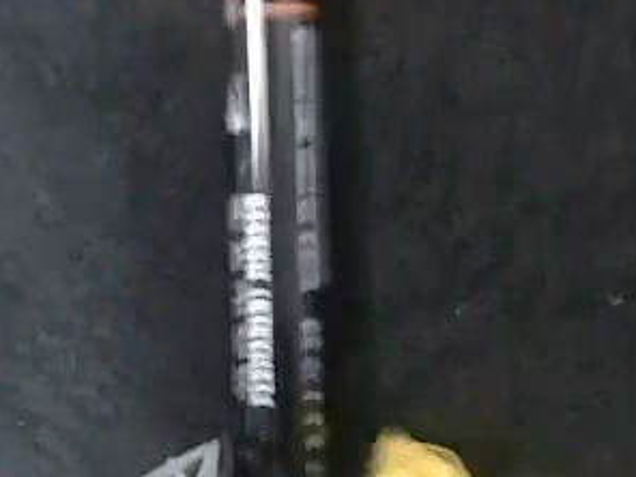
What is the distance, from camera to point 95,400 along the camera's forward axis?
12.5 centimetres

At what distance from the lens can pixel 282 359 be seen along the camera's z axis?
11.1 cm

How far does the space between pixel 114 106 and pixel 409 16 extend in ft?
0.118

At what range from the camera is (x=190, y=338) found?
0.123m

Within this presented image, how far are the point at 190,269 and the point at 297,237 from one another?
18 mm

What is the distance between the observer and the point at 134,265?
0.121m

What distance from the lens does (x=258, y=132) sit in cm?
10.7

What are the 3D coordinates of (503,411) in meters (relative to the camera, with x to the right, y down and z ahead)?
(0.024, 0.022, 0.124)

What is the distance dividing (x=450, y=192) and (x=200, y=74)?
33 millimetres

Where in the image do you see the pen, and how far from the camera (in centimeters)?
[271,261], 11.0 centimeters

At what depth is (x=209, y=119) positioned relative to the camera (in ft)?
0.385

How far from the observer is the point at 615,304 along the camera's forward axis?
120mm

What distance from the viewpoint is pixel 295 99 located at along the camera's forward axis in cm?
10.8

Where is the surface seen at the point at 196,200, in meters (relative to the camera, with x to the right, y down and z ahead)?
(-0.015, -0.005, 0.119)

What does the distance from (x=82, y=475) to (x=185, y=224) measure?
0.037m
